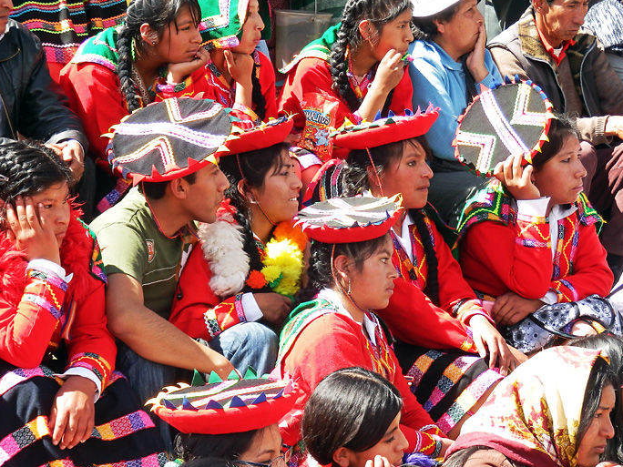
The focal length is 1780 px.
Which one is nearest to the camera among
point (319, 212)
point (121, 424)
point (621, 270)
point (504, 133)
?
point (121, 424)

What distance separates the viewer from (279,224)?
27.8 feet

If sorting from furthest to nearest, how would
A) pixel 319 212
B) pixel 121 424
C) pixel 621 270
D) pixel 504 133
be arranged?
pixel 621 270
pixel 504 133
pixel 319 212
pixel 121 424

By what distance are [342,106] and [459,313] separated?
214 centimetres

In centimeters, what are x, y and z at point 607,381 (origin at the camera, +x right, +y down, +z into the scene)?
(97, 48, 583)

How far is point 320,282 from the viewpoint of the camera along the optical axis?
24.2 ft

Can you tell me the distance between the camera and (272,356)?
7181 mm

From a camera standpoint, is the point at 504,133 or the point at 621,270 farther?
the point at 621,270

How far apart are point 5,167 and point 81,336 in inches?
28.6

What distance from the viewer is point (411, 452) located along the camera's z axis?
680 cm

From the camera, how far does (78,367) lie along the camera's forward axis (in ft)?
20.5

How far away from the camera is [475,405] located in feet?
25.6

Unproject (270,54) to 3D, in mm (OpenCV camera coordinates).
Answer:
(-282, -1222, 12151)

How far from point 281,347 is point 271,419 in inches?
59.1

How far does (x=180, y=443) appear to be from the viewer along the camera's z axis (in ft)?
18.3

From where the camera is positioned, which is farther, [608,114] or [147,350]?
[608,114]

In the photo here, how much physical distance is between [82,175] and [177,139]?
765mm

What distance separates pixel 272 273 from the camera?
26.2 feet

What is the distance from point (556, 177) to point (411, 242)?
834mm

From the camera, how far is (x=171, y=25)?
9037 mm

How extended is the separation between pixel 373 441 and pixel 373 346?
1571 mm

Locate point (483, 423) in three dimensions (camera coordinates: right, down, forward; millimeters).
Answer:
(557, 617, 5788)
